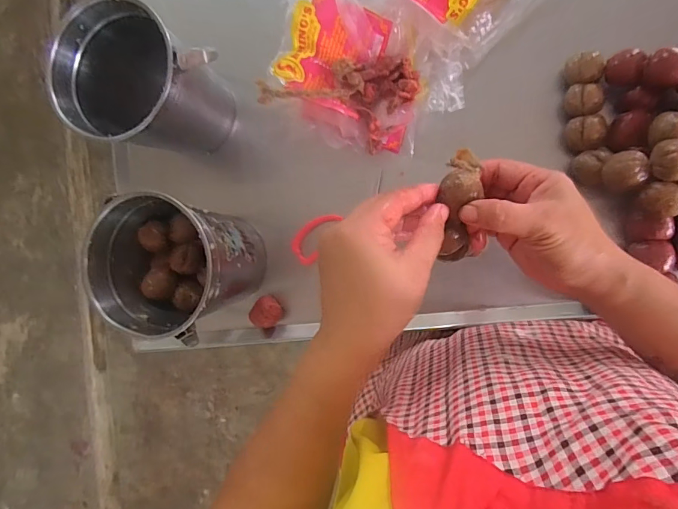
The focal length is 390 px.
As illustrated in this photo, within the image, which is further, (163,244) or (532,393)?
(163,244)

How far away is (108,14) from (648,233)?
547 mm

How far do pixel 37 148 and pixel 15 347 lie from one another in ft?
2.55

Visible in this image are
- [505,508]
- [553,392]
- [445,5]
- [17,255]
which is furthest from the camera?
[17,255]

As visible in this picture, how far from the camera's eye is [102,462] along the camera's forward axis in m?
1.54

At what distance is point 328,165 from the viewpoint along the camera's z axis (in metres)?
0.48

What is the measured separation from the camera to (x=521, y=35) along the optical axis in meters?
0.41

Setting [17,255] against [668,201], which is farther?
[17,255]

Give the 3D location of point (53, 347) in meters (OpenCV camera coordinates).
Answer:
(-1.100, 0.359, 1.625)

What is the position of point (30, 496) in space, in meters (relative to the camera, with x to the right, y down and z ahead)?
(-1.177, 0.928, 1.625)

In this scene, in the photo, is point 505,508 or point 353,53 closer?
point 505,508

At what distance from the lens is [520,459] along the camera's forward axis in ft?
0.66

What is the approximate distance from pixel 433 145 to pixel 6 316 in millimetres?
1896

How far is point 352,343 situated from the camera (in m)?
0.24

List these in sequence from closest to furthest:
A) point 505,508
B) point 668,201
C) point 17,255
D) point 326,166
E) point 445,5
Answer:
point 505,508, point 668,201, point 445,5, point 326,166, point 17,255

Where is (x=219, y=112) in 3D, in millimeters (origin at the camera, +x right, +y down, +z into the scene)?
(-137, -167, 470)

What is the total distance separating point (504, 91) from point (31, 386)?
1.90 metres

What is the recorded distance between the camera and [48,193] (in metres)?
1.57

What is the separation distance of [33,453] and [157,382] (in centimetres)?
62.6

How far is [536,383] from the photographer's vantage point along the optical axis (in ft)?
0.81

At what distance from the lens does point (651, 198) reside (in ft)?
1.07

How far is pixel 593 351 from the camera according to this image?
296mm

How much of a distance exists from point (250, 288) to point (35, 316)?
62.99 inches
